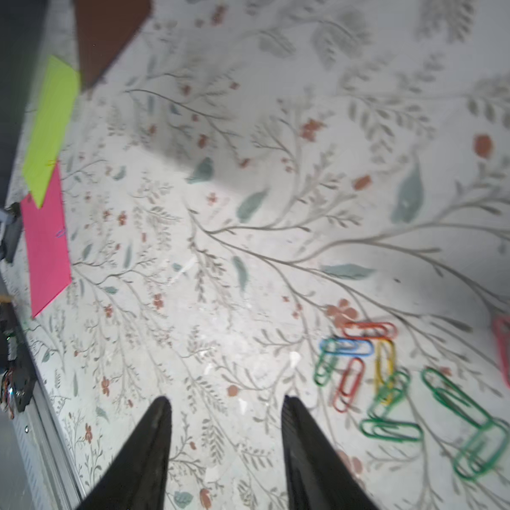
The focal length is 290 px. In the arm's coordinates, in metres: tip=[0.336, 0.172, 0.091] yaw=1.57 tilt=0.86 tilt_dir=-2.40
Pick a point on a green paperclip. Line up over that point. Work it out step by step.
Green paperclip: at (328, 360)
Going straight down, the gripper lands at: (322, 364)
Error right in the image ≈ 0.003 m
Error up in the image ≈ 0.002 m
Image right, in the arm's axes = (cos(yaw), sin(yaw)) = (cos(1.57), sin(1.57)) = (0.001, 1.000)
Image up, in the arm's axes = (-sin(yaw), cos(yaw)) = (-1.000, 0.001)
Move = error right × image right + error up × image up = 0.003 × (0.001, 1.000) + 0.002 × (-1.000, 0.001) = (-0.002, 0.003) m
Target = tip + move = (0.336, 0.172) + (-0.002, 0.003) = (0.334, 0.175) m
Length of the move = √((-0.002)² + 0.003²) = 0.004 m
Lined up before the move (within 0.02 m)? 0.004 < 0.02, so yes
